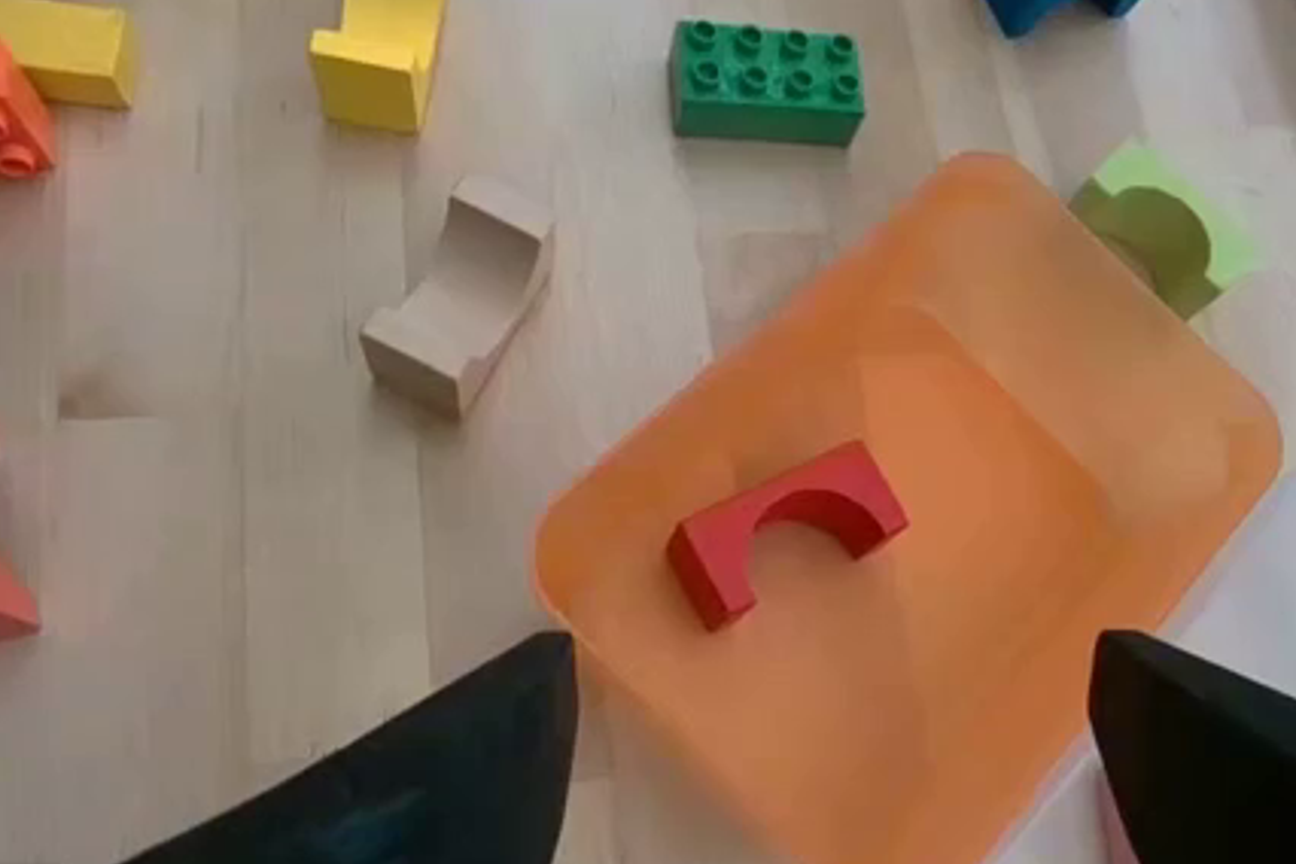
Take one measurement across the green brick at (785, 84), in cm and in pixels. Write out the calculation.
True size: about 6.5 cm
Edges: (672, 77), (863, 90)
Size in pixels = sqrt((863 - 672)^2 + (90 - 77)^2) = 191 px
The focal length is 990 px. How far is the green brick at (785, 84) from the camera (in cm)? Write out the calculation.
Depth = focal length * true size / size in pixels = 990 * 6.5 / 191 = 33.7 cm
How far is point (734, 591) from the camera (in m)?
0.268
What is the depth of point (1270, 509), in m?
0.270
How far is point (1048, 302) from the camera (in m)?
0.314
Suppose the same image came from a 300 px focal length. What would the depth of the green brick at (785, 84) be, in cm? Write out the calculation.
Depth = focal length * true size / size in pixels = 300 * 6.5 / 191 = 10.2 cm
